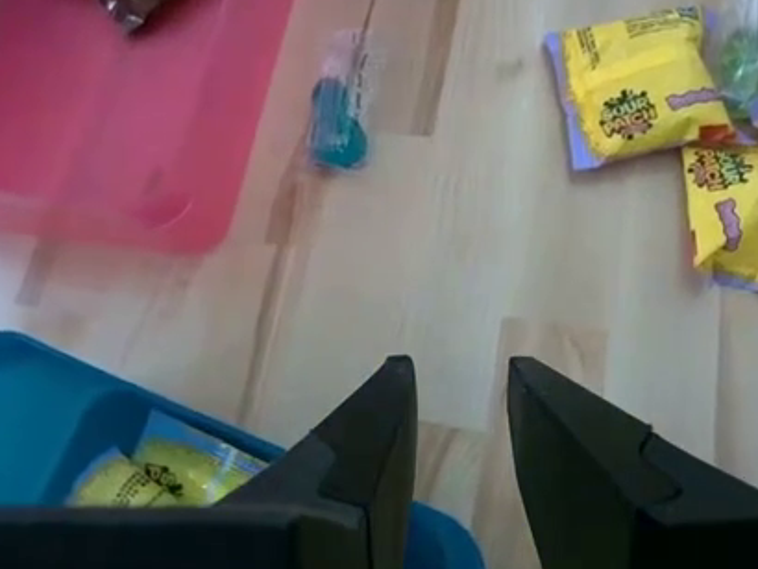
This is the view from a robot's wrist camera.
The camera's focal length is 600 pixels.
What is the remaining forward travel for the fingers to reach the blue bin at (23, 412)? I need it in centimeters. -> 9.4 centimeters
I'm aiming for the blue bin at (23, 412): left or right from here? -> Left
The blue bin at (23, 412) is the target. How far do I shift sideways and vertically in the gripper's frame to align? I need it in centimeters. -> Left by 15.4 centimeters, then down by 6.8 centimeters
